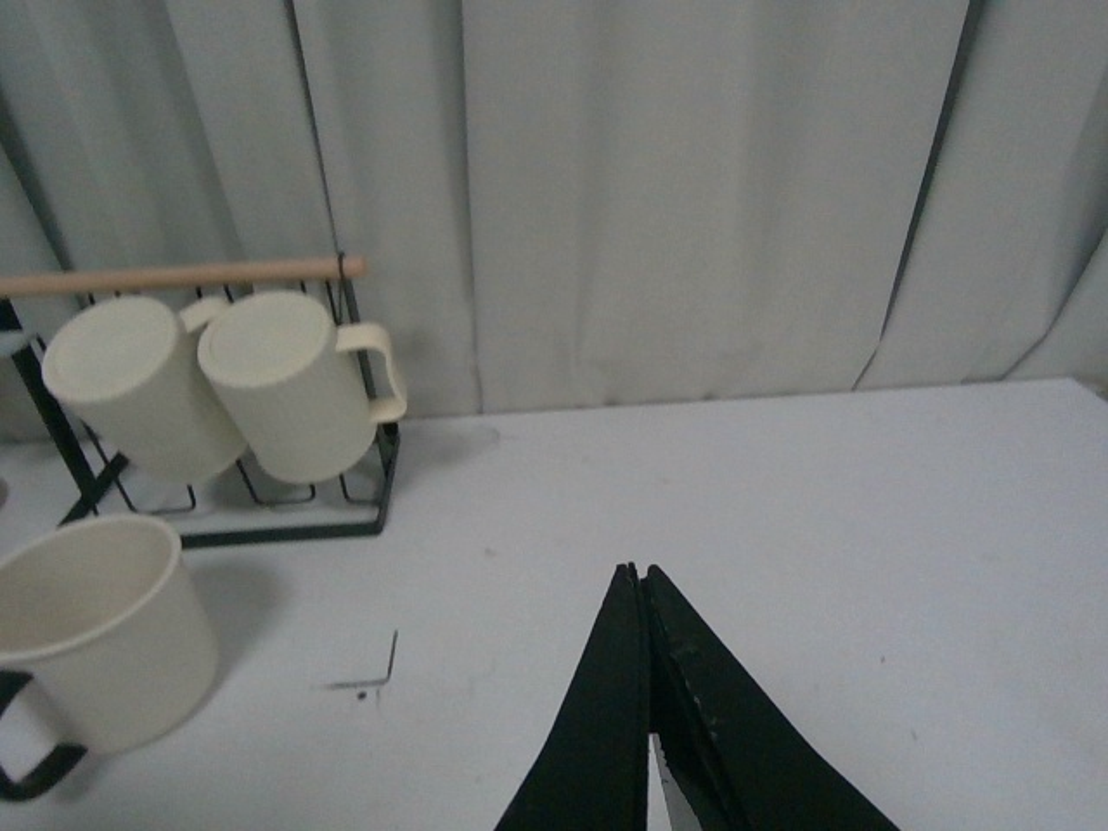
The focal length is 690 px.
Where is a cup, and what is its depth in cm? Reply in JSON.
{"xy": [128, 644], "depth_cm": 30.6}
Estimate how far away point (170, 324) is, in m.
0.384
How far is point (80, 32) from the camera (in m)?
0.394
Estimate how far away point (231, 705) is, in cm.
36.5
